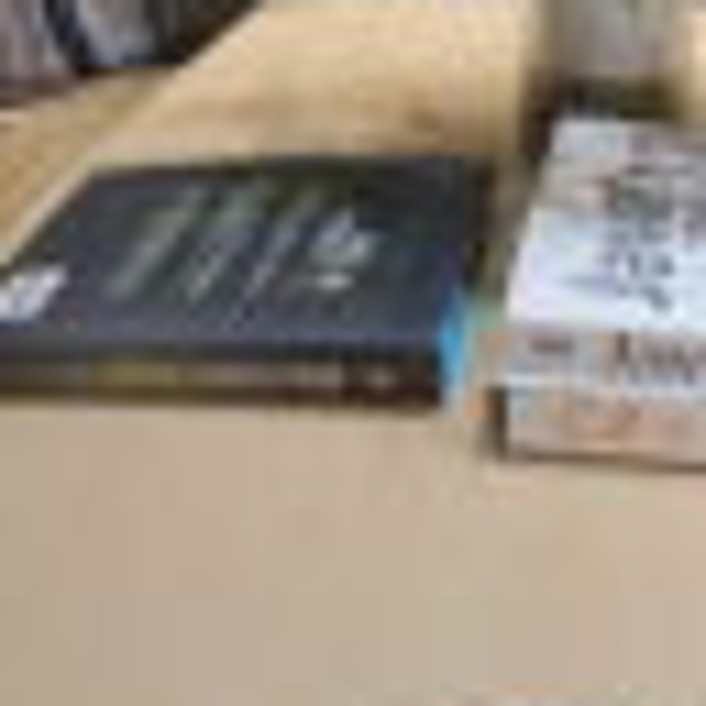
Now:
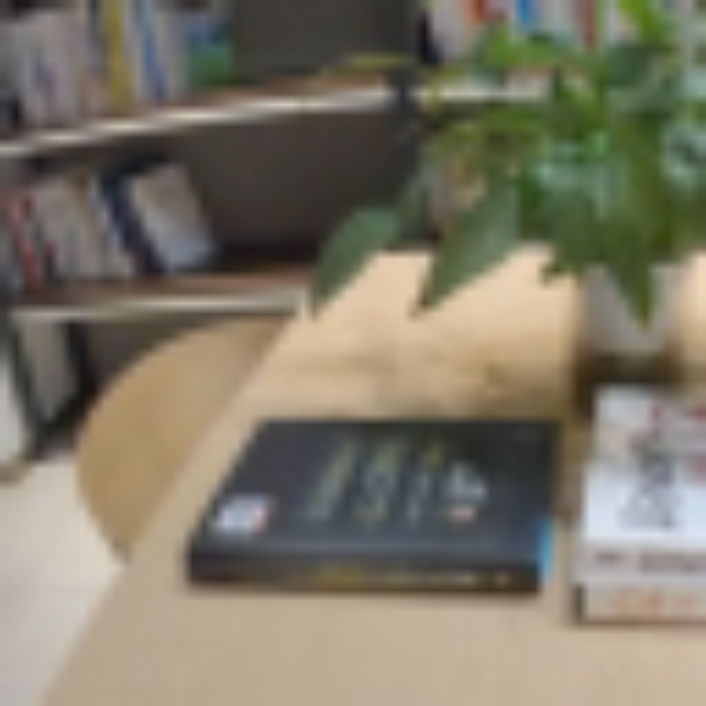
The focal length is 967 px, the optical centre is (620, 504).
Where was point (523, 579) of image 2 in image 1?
[415, 380]
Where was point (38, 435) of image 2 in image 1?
out of view
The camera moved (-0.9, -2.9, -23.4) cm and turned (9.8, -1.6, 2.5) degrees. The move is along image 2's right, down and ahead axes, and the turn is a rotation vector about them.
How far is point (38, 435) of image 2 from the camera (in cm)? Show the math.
Match in image 1: out of view, so can't triangulate
Depth by eye ~ 221.9 cm
